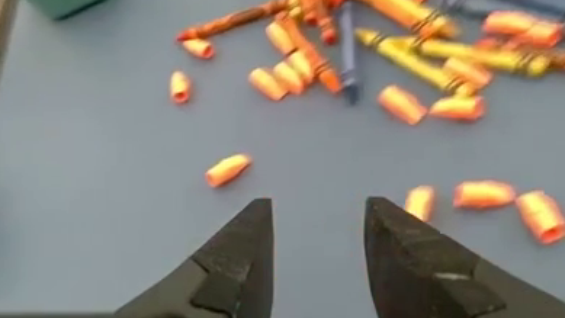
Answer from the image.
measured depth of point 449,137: 25.4 centimetres
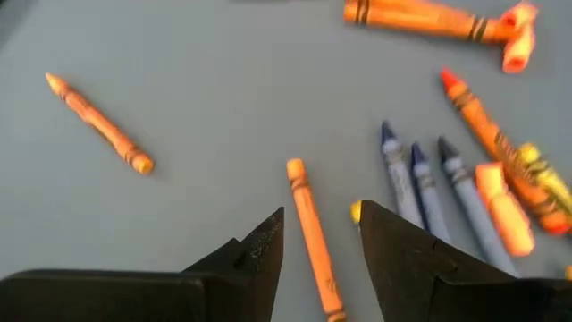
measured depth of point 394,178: 13.7 centimetres
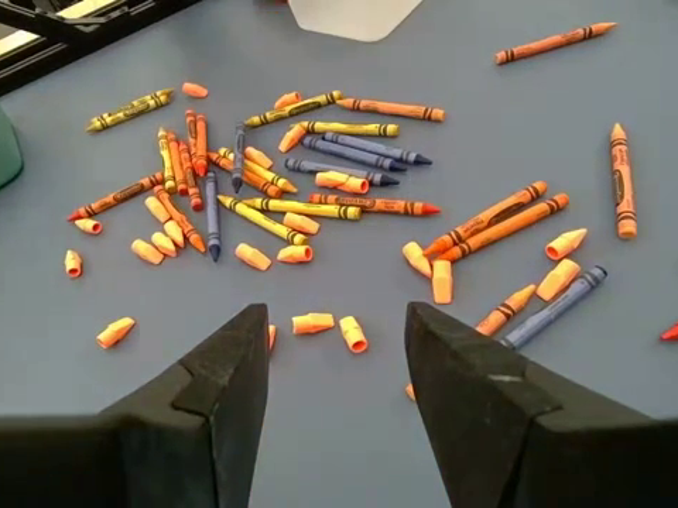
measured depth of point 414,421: 23.8 centimetres
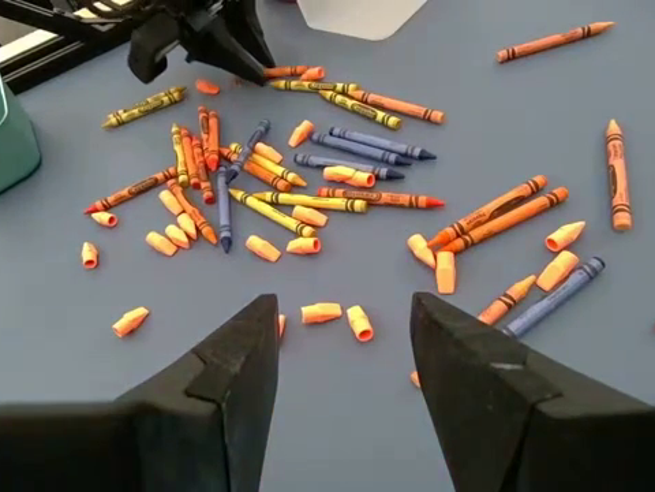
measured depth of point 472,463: 7.9 centimetres
